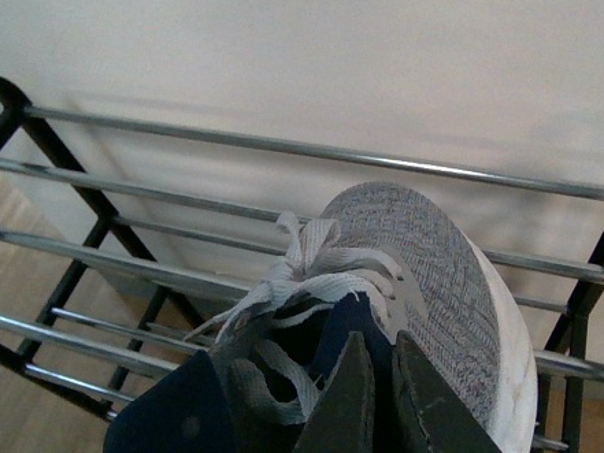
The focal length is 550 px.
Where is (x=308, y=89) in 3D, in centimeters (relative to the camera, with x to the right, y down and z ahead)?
(0.5, -10.0, 40.0)

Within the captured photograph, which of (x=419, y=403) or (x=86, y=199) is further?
(x=86, y=199)

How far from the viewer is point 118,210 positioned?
0.68 meters

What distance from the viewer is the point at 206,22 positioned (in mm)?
379

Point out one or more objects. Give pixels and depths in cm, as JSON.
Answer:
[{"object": "shoe rack", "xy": [310, 152], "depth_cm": 38.9}]

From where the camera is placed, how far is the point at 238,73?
409 mm

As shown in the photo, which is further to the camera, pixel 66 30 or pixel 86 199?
pixel 86 199

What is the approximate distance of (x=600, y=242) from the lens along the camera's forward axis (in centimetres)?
35.6

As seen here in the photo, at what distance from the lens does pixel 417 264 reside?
15.6cm

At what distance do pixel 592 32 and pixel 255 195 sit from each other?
338 millimetres

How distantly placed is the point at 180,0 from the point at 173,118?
0.430 feet

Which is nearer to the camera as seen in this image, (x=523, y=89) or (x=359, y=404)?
(x=359, y=404)

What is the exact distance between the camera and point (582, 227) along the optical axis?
1.393 ft

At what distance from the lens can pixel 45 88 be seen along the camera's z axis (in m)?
0.51

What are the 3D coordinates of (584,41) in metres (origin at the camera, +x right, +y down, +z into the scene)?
(0.161, -0.106, 0.299)

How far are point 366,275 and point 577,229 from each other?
1.172ft

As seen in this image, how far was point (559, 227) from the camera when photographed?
0.43 meters

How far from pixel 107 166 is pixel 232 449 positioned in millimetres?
534
